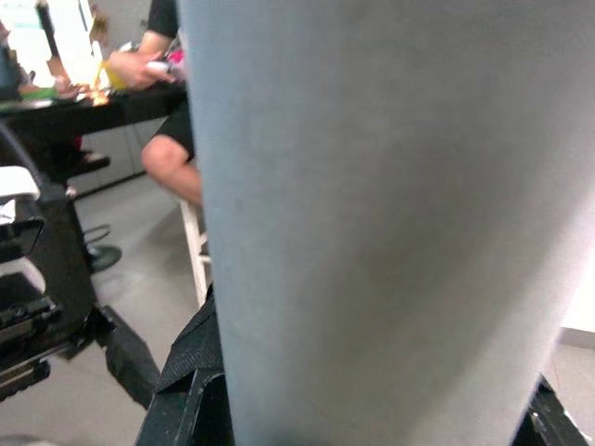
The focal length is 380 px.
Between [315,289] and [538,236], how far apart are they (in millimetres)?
30

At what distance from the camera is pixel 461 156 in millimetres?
45

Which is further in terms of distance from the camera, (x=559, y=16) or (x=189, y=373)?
(x=189, y=373)

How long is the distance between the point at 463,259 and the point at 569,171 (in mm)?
16

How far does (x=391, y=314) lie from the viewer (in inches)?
2.03

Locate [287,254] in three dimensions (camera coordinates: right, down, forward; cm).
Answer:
(-0.2, 0.4, 5.2)

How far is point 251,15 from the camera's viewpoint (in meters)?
0.04

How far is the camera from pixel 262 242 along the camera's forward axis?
54 mm

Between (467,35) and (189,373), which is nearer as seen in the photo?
(467,35)

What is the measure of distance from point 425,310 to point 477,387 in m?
0.02

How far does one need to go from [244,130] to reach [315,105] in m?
0.01

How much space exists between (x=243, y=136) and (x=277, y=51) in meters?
0.01

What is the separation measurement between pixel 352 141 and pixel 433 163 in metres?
0.01

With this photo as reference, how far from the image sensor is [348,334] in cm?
5.3

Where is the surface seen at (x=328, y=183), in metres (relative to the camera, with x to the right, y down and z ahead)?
(0.004, -0.005, 0.048)

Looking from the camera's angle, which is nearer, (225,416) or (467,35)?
(467,35)

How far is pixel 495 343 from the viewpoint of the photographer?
0.05 meters

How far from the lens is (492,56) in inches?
1.68

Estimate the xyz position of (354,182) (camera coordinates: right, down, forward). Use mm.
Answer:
(7, -5, 47)

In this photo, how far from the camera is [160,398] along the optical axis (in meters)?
0.06

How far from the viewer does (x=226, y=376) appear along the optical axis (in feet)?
0.21
